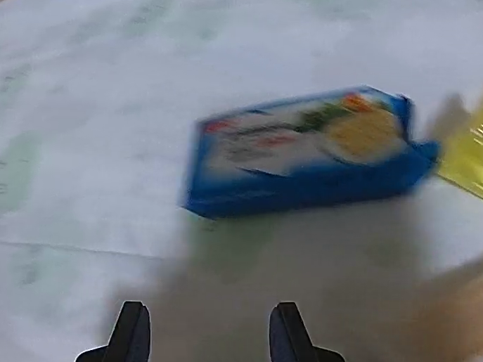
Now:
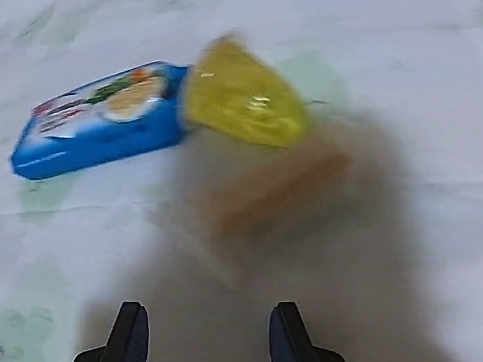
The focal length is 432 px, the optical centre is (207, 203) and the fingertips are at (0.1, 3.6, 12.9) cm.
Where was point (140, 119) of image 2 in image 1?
[380, 165]
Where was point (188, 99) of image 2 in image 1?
[448, 152]
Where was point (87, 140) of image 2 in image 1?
[307, 182]
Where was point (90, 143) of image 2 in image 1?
[309, 185]
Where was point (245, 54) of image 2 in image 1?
out of view
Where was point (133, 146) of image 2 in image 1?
[356, 193]
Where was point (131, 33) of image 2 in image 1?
[293, 40]
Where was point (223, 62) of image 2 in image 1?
out of view
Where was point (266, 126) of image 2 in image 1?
out of view
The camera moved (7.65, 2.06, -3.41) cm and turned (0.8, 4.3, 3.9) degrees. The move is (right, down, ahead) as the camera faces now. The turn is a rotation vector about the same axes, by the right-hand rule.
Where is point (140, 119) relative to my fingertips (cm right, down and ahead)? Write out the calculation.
In image 1: (380, 165)
Lens distortion: significant, but it mostly cancels in the depth
With the camera's turn undone = (380, 165) rotated by (-0.8, -4.3, -3.9) degrees = (341, 162)
Shift in x = 341 - 140 = 201 px
Pixels from centre = 341 - 207 = 134 px
Depth = (focal length * move right - pixels from centre * move ahead) / shift = (432 * 7.65 - 134 * (-3.41)) / 201 = (3304.8 - (-456.94)) / 201 = 3761.74 / 201 = 18.7 cm
Right of the camera = (x - centre x) * depth / focal length = (140 - 207) * 18.7 / 432 = -2.9 cm
Down from the camera = (y - centre y) * depth / focal length = (119 - 203) * 18.7 / 432 = -3.6 cm
From the fingertips = (right, down, depth) - fingertips = (-2.9, -3.6, 18.7) - (0.1, 3.6, 12.9) = (-3.0, -7.2, 5.8) cm
If I closed now, would that point be between the fingertips? no
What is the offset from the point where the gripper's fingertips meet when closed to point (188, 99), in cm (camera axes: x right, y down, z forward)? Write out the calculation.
In image 1: (448, 152)
Lens distortion: too large to triangulate
Estimated depth ~ 16.9 cm
Right of the camera = (x - centre x) * depth / focal length = (188 - 207) * 16.9 / 432 = -0.7 cm
Down from the camera = (y - centre y) * depth / focal length = (99 - 203) * 16.9 / 432 = -4.1 cm
From the fingertips = (right, down, depth) - fingertips = (-0.7, -4.1, 16.9) - (0.1, 3.6, 12.9) = (-0.8, -7.7, 4.0) cm
If I closed now, would that point be between the fingertips? no
